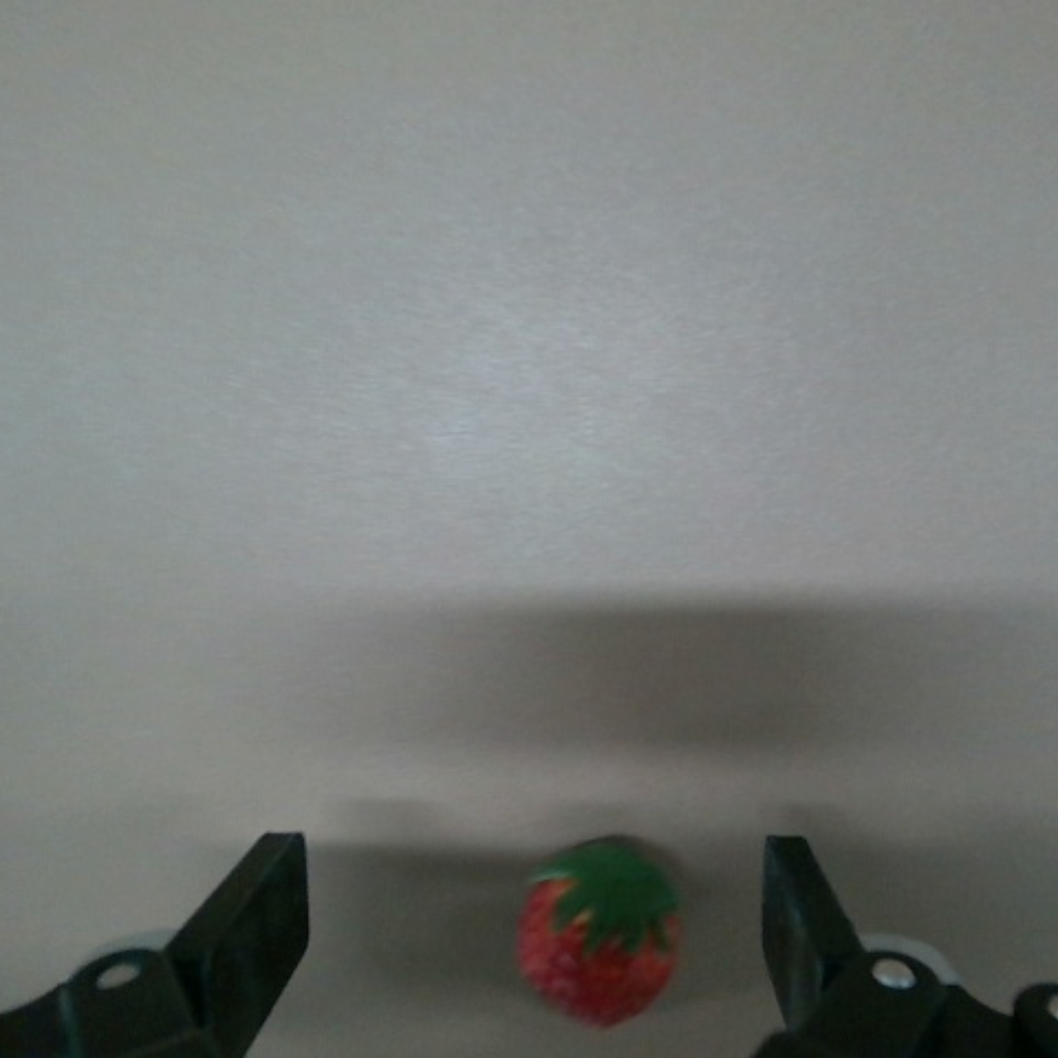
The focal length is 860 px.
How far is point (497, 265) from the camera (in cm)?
17.9
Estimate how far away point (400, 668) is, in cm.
18.3
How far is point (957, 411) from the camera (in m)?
0.175
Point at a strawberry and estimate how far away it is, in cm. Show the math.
Position in the image: (598, 962)
Opposite edges: (519, 932), (677, 932)
Apparent size = 677 − 519 = 158 px
True size ≈ 3.1 cm
Distance = focal length × true size ÷ apparent size = 860 × 3.1 ÷ 158 = 16.9 cm
